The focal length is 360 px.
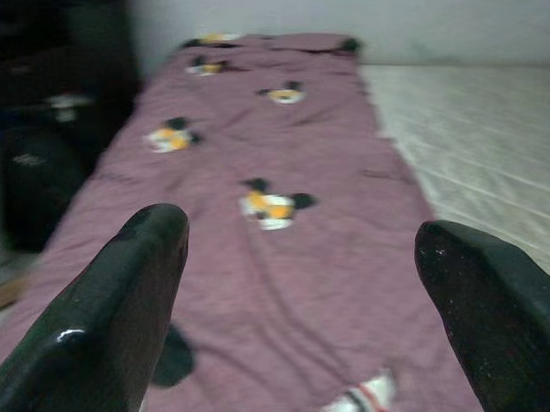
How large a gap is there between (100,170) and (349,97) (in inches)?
24.88

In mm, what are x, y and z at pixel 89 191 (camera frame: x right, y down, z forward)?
(-354, -27, 688)

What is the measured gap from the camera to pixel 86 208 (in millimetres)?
642

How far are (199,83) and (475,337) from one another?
1.06 m

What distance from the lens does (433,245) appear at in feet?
0.31

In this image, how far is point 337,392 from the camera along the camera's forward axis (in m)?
0.39

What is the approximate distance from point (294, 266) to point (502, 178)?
1.652ft

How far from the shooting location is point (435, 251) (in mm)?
92

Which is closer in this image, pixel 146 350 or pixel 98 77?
pixel 146 350

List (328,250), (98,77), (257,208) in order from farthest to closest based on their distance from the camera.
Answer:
1. (98,77)
2. (257,208)
3. (328,250)

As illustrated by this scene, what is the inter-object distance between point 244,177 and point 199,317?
12.20 inches

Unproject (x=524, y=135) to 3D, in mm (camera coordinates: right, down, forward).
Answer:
(607, -172, 865)

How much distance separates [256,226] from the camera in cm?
59.1

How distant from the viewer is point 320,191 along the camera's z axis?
26.02 inches

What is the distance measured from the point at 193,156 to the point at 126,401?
72.4 centimetres

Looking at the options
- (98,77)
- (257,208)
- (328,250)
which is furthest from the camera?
(98,77)

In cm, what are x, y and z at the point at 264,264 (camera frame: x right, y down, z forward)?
(-1.6, 8.5, 52.7)

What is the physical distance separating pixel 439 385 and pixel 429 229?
14.68 inches

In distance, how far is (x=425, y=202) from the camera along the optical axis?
2.115 feet

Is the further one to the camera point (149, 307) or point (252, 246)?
point (252, 246)

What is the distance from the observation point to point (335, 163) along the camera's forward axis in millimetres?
728

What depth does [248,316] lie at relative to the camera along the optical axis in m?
0.46

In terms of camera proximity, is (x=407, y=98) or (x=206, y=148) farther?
(x=407, y=98)
